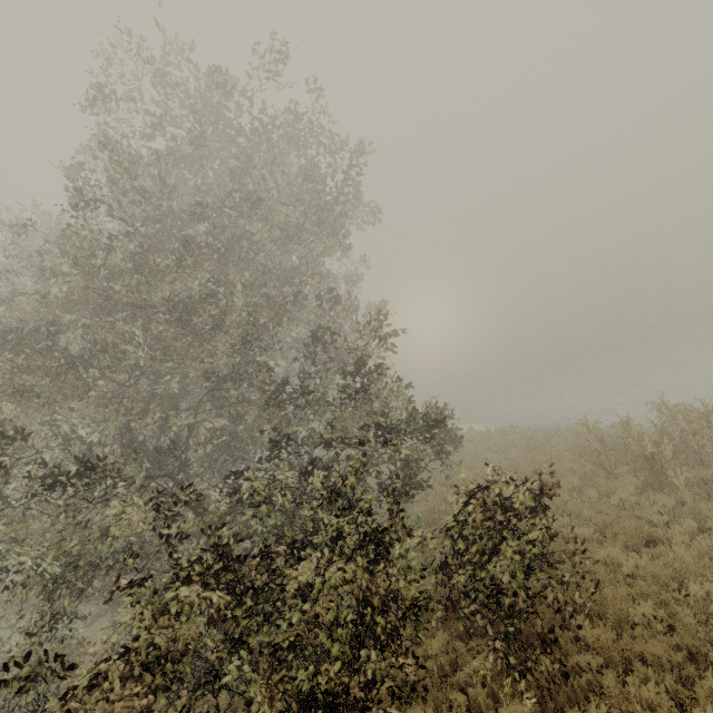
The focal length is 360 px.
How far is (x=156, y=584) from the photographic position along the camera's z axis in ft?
25.7

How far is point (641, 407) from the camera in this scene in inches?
834

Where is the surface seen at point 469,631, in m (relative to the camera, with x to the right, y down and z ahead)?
(2.46, 5.98, 7.76)

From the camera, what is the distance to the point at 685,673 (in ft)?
17.3

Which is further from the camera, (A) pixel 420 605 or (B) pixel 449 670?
(B) pixel 449 670

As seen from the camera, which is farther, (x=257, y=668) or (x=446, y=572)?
(x=446, y=572)

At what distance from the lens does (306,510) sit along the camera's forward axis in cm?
571

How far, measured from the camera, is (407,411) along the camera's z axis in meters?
8.55

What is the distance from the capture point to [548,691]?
6066 mm

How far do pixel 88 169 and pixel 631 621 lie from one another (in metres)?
12.7

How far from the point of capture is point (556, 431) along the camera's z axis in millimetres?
20141

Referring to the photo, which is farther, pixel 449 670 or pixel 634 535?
pixel 634 535

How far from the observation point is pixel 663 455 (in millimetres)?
10953

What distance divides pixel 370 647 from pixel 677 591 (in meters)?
6.36

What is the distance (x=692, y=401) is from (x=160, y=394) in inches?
979

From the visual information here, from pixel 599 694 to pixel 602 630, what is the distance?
2.91 feet

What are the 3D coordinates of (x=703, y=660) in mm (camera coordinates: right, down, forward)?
(5388, 4714, 5535)

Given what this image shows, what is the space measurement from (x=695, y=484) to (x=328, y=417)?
424 inches

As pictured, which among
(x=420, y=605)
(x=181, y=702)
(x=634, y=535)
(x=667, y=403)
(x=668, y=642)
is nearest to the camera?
(x=181, y=702)

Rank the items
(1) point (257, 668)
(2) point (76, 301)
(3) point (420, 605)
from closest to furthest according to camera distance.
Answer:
(1) point (257, 668)
(3) point (420, 605)
(2) point (76, 301)

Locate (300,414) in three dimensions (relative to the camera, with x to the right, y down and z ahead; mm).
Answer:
(-1542, 1603, 9773)
